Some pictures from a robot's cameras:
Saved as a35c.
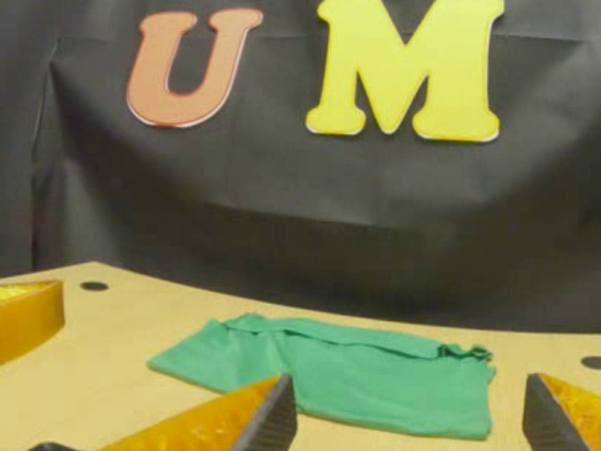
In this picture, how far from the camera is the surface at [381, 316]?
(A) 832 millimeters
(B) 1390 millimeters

(A) 832 millimeters

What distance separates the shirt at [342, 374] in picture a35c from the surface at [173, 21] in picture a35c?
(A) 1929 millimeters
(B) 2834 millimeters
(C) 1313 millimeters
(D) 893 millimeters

(D) 893 millimeters

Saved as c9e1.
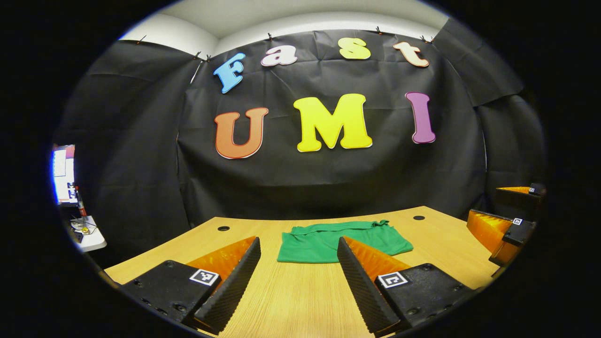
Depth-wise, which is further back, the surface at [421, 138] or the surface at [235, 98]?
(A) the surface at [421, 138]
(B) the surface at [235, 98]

(B) the surface at [235, 98]

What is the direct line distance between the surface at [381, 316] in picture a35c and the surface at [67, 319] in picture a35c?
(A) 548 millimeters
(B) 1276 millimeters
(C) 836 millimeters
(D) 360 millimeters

(A) 548 millimeters

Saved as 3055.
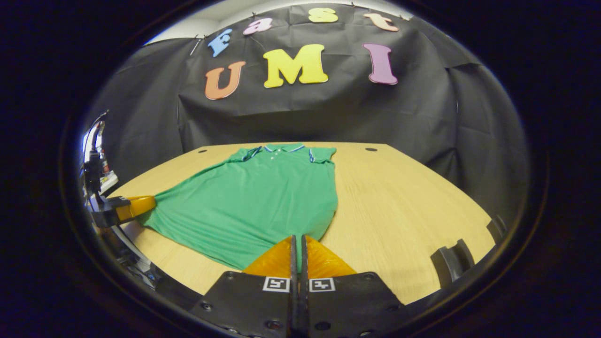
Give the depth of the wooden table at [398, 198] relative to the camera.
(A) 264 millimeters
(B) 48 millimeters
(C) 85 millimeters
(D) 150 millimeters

(A) 264 millimeters

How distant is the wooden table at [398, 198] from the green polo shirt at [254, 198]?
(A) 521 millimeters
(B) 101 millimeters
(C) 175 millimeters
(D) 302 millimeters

(D) 302 millimeters

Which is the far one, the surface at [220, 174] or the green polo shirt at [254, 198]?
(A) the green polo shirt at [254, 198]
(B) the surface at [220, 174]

(B) the surface at [220, 174]

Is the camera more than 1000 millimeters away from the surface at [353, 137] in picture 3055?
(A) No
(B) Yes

(A) No

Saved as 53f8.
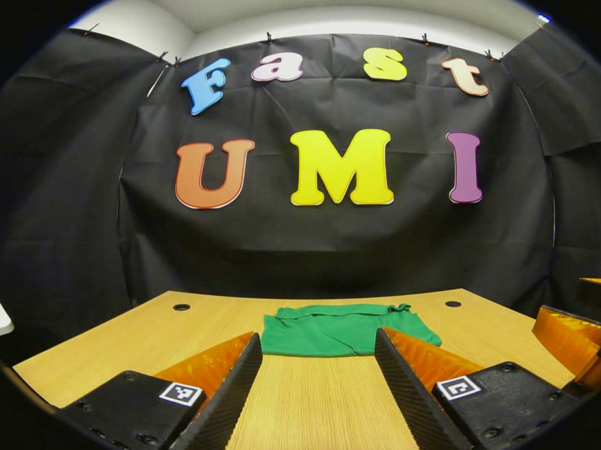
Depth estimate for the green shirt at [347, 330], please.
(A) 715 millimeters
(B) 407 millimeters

(B) 407 millimeters

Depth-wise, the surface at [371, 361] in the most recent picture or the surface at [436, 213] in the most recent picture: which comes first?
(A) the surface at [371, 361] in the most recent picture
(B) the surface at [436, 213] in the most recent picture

(A) the surface at [371, 361] in the most recent picture

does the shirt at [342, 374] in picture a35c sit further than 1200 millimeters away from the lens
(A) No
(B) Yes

(A) No

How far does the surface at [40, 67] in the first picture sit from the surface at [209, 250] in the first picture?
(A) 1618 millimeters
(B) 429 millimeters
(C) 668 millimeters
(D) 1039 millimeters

(C) 668 millimeters

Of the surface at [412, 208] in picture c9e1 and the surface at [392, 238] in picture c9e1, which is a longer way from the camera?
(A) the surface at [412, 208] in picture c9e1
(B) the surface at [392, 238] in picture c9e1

(A) the surface at [412, 208] in picture c9e1

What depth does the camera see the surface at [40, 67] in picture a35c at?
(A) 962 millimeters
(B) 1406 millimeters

(A) 962 millimeters

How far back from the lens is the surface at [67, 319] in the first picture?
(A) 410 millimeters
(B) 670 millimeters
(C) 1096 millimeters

(B) 670 millimeters

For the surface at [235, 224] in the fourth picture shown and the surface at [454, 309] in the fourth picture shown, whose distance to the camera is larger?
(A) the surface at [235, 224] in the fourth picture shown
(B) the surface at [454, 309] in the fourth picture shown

(A) the surface at [235, 224] in the fourth picture shown

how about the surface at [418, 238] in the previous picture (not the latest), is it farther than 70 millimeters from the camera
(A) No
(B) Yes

(B) Yes

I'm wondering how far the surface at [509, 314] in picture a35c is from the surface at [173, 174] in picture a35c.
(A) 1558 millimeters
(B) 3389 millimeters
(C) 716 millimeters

(C) 716 millimeters

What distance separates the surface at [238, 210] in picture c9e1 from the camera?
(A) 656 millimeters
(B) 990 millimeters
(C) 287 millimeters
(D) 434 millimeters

(A) 656 millimeters

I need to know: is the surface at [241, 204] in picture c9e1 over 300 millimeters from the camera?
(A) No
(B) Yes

(B) Yes

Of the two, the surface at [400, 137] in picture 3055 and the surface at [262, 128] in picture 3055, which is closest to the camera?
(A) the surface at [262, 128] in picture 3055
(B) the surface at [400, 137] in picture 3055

(B) the surface at [400, 137] in picture 3055

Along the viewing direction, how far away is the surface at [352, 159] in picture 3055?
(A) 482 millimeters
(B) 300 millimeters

(A) 482 millimeters

